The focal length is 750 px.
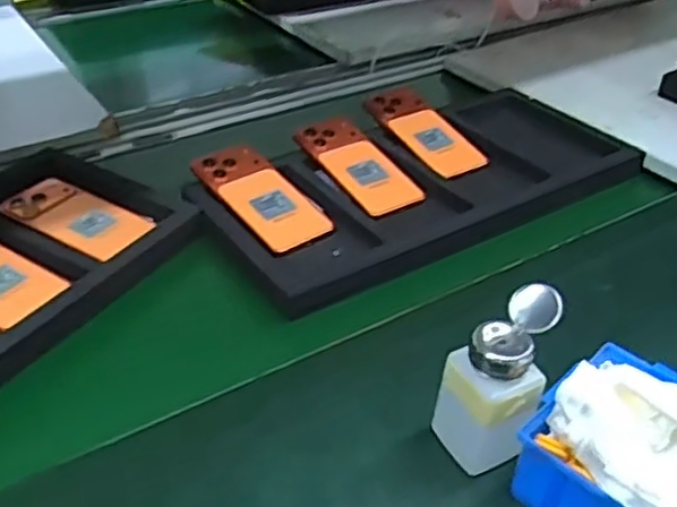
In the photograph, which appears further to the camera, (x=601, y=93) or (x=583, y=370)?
(x=601, y=93)

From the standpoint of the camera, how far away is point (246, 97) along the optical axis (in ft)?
3.14

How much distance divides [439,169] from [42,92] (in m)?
0.54

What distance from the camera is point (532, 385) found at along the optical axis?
48.9 cm

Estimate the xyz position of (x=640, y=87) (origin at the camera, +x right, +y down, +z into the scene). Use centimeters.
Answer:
(38.6, -21.2, 95.6)

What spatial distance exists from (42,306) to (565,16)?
2.981ft

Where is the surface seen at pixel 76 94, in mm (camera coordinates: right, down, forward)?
(-352, -214, 994)

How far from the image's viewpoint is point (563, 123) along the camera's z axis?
892 millimetres

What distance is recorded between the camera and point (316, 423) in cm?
53.4

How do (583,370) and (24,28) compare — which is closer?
(583,370)

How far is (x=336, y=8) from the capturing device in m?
1.14

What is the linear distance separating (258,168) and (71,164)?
0.653ft

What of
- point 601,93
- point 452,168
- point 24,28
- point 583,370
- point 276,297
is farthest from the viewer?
point 24,28

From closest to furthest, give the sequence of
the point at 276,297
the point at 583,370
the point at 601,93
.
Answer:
the point at 583,370, the point at 276,297, the point at 601,93

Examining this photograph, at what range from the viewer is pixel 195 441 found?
51.1 centimetres

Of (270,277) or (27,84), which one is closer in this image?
(270,277)

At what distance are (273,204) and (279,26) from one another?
0.50 metres

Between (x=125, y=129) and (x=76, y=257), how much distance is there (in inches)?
10.89

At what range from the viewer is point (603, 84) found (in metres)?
0.97

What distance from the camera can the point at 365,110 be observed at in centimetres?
88.3

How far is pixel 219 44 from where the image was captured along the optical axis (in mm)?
1301

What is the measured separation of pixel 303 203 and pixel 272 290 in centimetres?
13.7

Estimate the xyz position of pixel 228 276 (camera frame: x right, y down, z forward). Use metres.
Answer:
(-0.097, 0.020, 0.653)
